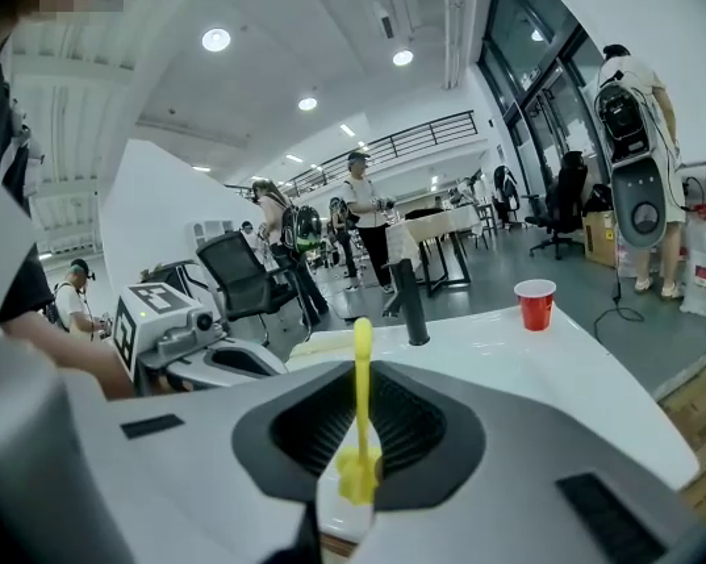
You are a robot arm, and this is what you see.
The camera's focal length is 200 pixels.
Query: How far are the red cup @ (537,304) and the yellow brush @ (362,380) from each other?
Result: 13.4 inches
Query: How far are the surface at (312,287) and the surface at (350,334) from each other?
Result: 63.2 inches
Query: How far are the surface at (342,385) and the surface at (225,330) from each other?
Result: 112.3 inches
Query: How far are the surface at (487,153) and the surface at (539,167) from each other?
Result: 83.1 inches
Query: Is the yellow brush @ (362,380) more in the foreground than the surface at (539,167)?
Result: yes
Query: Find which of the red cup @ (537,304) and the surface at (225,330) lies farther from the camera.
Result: the surface at (225,330)
